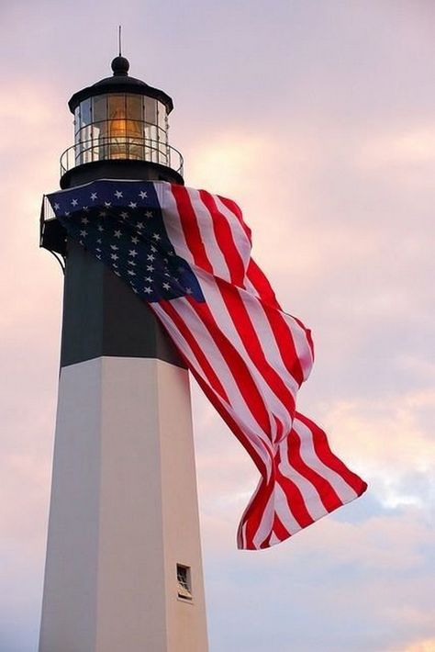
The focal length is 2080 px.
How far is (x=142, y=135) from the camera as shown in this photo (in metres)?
44.0

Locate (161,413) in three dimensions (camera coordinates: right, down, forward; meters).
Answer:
(-1.11, 1.75, 41.38)

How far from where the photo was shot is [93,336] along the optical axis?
137ft

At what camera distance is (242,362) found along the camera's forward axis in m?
41.9

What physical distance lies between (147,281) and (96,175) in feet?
8.82

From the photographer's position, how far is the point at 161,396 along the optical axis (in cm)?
4147

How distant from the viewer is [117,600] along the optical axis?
39.7 metres

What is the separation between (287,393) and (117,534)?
15.1 feet

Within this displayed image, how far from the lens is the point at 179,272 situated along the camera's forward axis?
42.2 metres

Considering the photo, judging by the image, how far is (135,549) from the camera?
40.2 meters

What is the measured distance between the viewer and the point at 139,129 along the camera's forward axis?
4400 centimetres

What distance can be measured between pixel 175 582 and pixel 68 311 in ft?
20.2

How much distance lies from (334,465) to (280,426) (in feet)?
5.89

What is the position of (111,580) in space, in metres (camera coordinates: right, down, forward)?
(-2.04, 4.89, 39.88)

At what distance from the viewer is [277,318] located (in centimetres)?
4253

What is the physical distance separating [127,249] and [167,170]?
7.97ft

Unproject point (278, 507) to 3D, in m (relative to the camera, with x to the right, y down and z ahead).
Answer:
(1.23, 3.66, 41.91)

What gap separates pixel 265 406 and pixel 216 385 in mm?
1121
